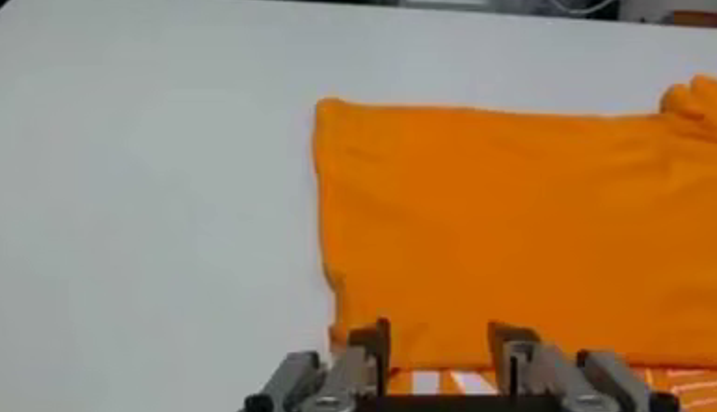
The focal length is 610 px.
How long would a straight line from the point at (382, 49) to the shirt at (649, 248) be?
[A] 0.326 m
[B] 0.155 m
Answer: A
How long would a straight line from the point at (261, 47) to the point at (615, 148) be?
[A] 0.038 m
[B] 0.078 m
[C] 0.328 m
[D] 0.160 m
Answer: C
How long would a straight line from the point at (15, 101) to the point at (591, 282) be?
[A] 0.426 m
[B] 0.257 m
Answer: A
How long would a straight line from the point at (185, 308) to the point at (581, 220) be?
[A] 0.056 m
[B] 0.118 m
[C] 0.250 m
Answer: C
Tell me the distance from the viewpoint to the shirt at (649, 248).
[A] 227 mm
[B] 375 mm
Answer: B
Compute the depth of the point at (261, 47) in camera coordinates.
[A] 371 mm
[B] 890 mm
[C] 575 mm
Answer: C
